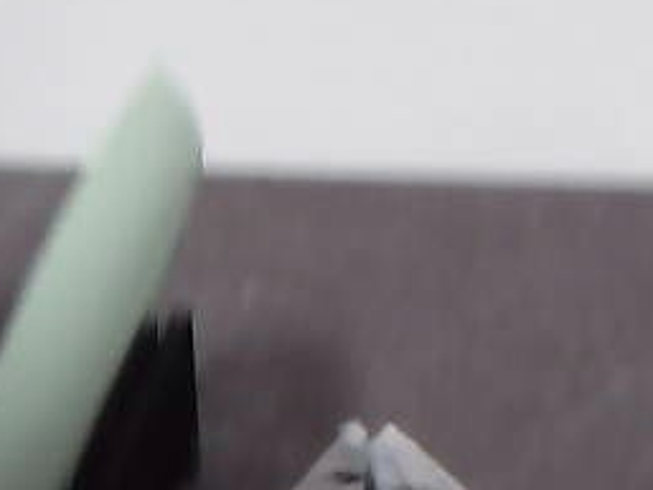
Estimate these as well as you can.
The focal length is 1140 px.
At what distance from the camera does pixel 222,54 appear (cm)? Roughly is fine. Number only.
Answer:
80
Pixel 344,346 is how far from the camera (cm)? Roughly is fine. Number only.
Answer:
60
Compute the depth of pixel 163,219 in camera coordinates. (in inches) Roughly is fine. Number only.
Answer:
14
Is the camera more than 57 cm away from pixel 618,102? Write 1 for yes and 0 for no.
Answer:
1
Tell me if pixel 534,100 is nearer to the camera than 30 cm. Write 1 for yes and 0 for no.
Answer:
0
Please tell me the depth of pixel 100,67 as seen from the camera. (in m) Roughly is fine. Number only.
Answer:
0.81
